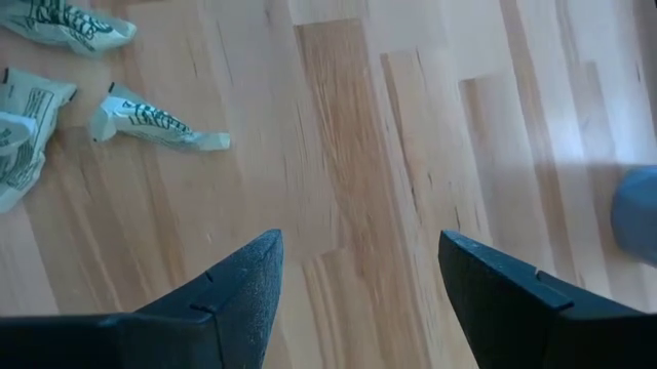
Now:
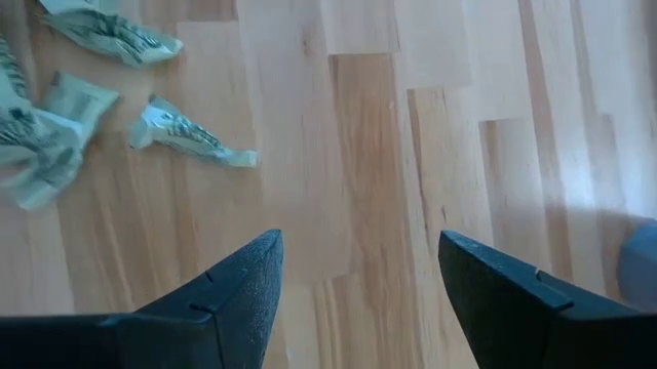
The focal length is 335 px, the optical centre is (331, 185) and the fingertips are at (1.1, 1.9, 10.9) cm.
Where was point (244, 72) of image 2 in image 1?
[206, 50]
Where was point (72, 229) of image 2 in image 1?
[45, 230]
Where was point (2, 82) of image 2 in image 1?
out of view
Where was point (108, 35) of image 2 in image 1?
[53, 23]
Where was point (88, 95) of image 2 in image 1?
[42, 90]
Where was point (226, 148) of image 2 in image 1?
[195, 132]
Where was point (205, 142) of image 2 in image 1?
[172, 128]
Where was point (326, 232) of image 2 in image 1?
[311, 208]
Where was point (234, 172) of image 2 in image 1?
[206, 156]
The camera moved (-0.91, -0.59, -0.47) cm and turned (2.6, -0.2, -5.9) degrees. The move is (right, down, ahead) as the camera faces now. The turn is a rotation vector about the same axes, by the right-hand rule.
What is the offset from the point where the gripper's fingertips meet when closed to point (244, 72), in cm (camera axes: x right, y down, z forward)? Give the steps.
In image 1: (206, 50)
Lens distortion: small
With the camera's turn undone = (206, 50) rotated by (-2.6, 0.2, 5.9) degrees = (223, 56)
Shift in x = 223 − 244 = -21 px
Pixels from centre = 223 − 331 = -108 px
Depth = (focal length × move right − pixels from centre × move ahead) / shift = (335 × (-0.91) − (-108) × (-0.47)) / (-21) = (-304.85 − 50.76) / (-21) = -355.61 / (-21) = 16.9 cm
Right of the camera = (x − centre x) × depth / focal length = (244 − 331) × 16.9 / 335 = -4.4 cm
Down from the camera = (y − centre y) × depth / focal length = (72 − 185) × 16.9 / 335 = -5.7 cm
Offset = (right, down, depth) − fingertips = (-4.4, -5.7, 16.9) − (1.1, 1.9, 10.9) = (-5.5, -7.6, 6.0) cm
Between the fingers? no
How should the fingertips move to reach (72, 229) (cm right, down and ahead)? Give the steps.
In image 1: (45, 230)
Lens distortion: small
With the camera's turn undone = (45, 230) rotated by (-2.6, 0.2, 5.9) degrees = (42, 216)
Shift in x = 42 − 72 = -30 px
Pixels from centre = 42 − 331 = -289 px
Depth = (focal length × move right − pixels from centre × move ahead) / shift = (335 × (-0.91) − (-289) × (-0.47)) / (-30) = (-304.85 − 135.83) / (-30) = -440.68 / (-30) = 14.7 cm
Right of the camera = (x − centre x) × depth / focal length = (72 − 331) × 14.7 / 335 = -11.4 cm
Down from the camera = (y − centre y) × depth / focal length = (229 − 185) × 14.7 / 335 = 1.9 cm
Offset = (right, down, depth) − fingertips = (-11.4, 1.9, 14.7) − (1.1, 1.9, 10.9) = (-12.5, 0.0, 3.8) cm
Between the fingers? no
